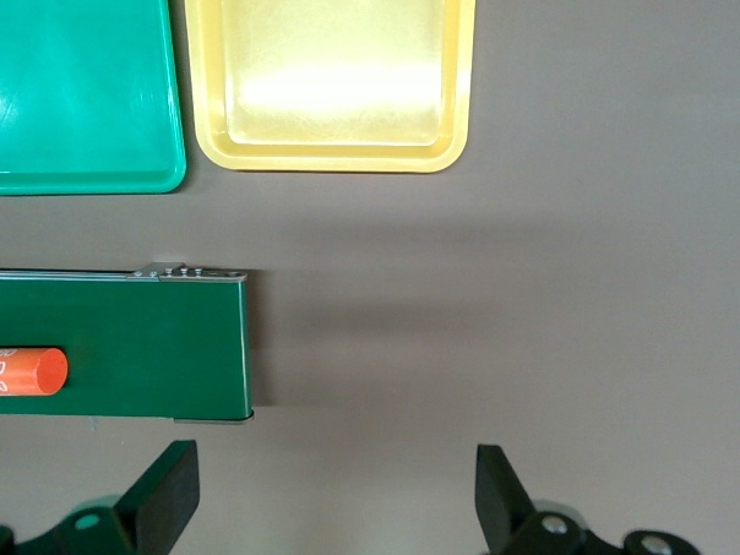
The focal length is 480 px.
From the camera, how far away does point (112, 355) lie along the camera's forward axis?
479mm

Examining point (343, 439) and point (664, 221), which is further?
point (343, 439)

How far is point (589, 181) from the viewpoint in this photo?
1.619 ft

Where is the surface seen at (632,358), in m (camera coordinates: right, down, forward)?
(0.305, 0.094, 0.543)

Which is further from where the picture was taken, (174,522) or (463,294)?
(463,294)

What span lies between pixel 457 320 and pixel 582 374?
0.163m

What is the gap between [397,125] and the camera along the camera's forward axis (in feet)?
1.582

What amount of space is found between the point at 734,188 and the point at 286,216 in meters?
0.474

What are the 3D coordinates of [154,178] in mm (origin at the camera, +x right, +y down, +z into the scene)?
(-220, -102, 486)

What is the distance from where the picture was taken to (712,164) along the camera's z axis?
48.7cm

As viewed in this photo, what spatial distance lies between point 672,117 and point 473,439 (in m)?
0.414

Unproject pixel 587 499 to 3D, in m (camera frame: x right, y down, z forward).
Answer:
(0.276, 0.282, 0.592)

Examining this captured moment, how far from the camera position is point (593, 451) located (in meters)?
0.574

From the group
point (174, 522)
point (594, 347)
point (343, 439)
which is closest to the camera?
point (174, 522)

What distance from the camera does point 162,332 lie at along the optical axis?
0.473m

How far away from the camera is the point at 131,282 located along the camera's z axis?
45.9cm

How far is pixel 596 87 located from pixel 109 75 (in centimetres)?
48.6

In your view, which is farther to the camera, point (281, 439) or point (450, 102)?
point (281, 439)

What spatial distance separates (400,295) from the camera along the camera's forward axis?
0.529 m

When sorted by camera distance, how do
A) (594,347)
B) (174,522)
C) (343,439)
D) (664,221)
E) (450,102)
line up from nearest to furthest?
1. (174,522)
2. (450,102)
3. (664,221)
4. (594,347)
5. (343,439)

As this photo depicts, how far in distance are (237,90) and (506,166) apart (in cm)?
28.5

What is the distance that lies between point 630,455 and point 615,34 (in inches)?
18.78

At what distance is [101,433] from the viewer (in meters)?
0.582
